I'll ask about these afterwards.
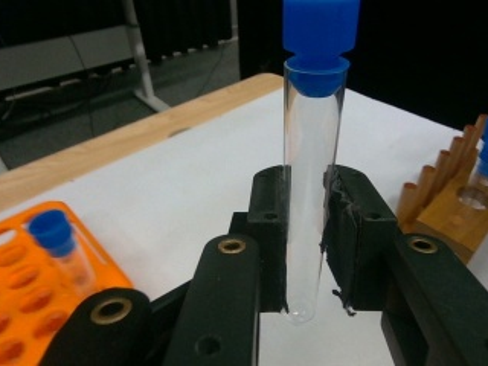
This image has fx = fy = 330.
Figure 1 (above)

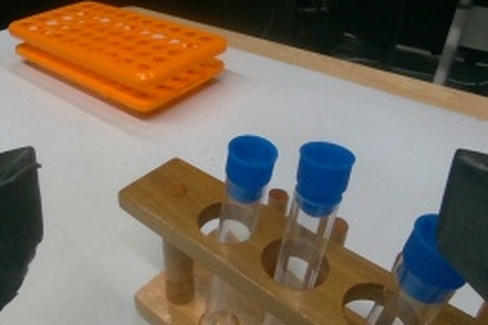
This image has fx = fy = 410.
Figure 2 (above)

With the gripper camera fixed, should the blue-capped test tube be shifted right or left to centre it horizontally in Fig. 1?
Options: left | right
left
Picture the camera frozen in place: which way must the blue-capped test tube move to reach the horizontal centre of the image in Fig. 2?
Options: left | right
left
